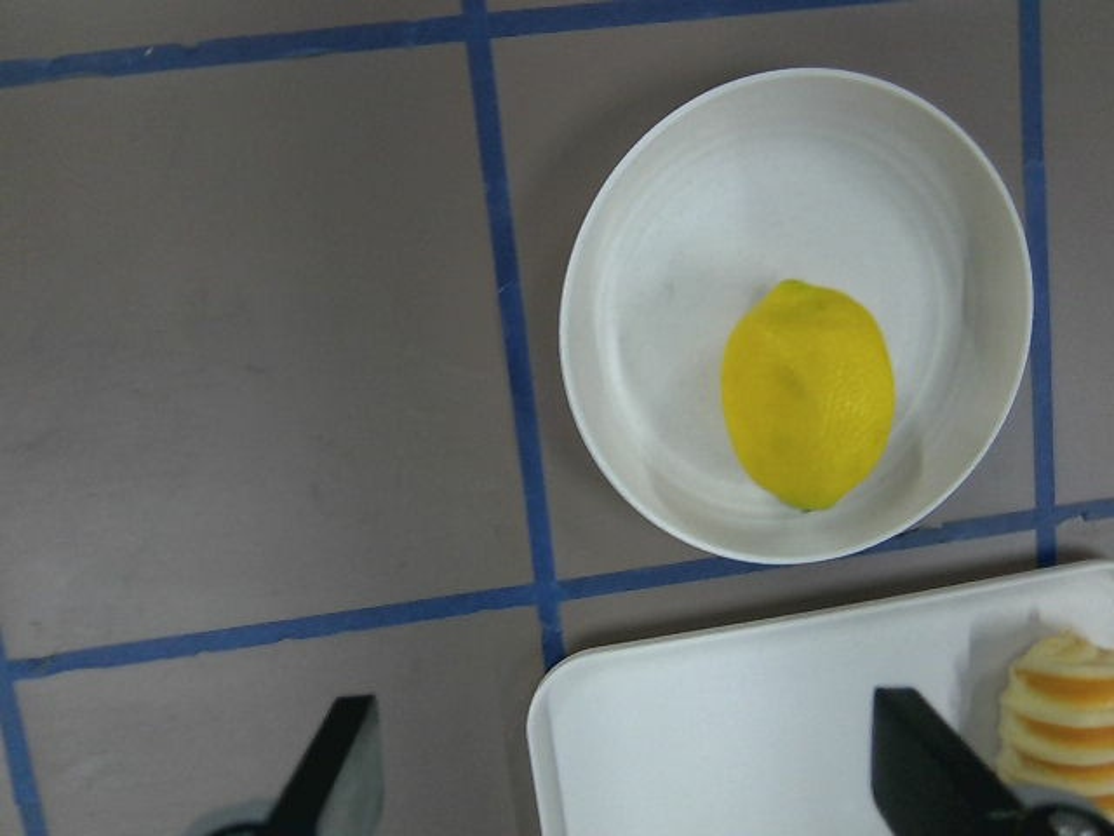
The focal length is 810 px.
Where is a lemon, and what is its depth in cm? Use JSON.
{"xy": [810, 396], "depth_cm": 29.1}
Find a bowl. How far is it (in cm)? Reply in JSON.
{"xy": [825, 178], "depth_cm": 34.0}
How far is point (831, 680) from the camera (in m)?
0.382
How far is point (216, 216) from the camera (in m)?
0.324
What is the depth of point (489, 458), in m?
0.352
